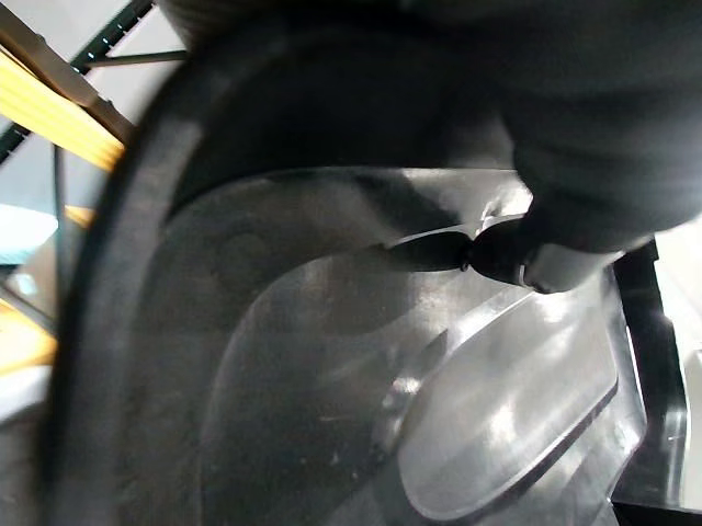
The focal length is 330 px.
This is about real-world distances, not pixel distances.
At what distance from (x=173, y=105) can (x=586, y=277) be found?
0.120 m

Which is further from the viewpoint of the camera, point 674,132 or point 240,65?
point 240,65

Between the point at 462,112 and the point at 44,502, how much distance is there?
0.480ft

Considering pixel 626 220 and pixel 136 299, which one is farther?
pixel 136 299

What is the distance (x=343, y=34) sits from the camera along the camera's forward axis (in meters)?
0.069

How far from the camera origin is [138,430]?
98mm

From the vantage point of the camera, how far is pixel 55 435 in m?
0.082

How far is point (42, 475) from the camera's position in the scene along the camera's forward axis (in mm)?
79

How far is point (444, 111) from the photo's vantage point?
9.0cm

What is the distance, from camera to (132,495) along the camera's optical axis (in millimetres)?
95

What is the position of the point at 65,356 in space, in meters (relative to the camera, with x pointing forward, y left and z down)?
(0.086, 0.077, 0.022)

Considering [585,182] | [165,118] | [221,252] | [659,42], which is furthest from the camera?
[221,252]

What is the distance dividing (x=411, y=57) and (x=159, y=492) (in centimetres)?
13.9

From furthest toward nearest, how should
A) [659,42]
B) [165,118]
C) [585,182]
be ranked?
[165,118] > [585,182] > [659,42]

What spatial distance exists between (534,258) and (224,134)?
9.3 centimetres

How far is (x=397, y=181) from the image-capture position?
11.5 cm

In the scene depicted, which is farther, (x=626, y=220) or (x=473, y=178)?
(x=473, y=178)

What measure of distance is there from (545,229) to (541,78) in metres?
0.040

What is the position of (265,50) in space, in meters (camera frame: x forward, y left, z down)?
(0.073, 0.021, -0.049)

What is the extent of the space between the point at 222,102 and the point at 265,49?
0.020m

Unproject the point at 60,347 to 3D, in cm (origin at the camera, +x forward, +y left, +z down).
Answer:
(8.6, 7.8, 2.0)

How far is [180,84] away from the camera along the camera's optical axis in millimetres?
80

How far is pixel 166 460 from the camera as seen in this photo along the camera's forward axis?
0.342ft
